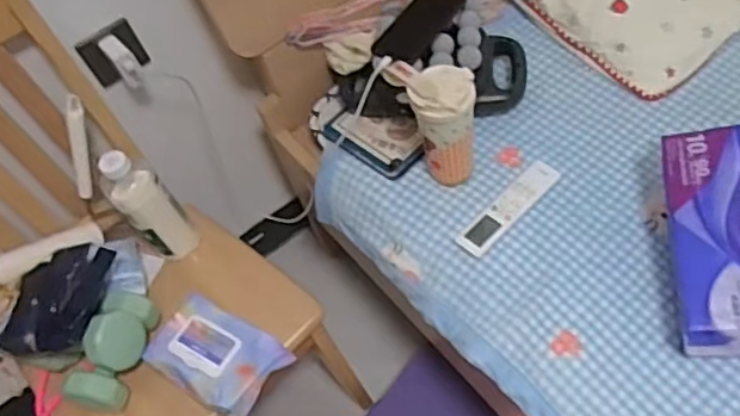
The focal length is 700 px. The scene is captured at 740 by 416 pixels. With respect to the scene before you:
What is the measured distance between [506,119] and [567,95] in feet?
0.370

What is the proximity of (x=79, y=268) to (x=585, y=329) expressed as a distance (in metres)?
0.697

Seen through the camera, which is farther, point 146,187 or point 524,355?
point 146,187

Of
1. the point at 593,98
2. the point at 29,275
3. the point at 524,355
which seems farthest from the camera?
the point at 593,98

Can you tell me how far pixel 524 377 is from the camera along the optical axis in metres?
0.903

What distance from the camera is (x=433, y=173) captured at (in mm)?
1087

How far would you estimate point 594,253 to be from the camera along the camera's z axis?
0.972 m

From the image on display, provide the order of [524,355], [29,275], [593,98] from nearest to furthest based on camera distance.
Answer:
[524,355] → [29,275] → [593,98]

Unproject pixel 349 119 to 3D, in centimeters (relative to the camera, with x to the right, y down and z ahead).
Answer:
(-3.1, -13.9, 113.5)

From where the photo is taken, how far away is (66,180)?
1138 millimetres

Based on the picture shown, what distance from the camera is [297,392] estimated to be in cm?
137.7

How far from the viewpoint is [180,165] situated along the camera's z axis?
1324 millimetres

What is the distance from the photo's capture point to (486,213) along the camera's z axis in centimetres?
101.2

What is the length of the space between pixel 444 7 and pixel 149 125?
21.24 inches

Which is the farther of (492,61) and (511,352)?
(492,61)

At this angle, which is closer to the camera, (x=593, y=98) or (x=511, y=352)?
(x=511, y=352)

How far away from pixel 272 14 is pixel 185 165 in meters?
0.354

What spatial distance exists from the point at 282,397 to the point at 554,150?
2.354ft

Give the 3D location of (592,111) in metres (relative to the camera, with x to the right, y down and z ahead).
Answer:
(0.359, -0.155, 1.110)

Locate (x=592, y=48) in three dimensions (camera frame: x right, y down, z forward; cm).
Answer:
(37.3, -26.6, 116.0)

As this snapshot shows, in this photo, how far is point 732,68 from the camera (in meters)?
1.090

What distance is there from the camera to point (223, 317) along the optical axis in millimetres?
990

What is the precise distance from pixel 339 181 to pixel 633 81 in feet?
1.642
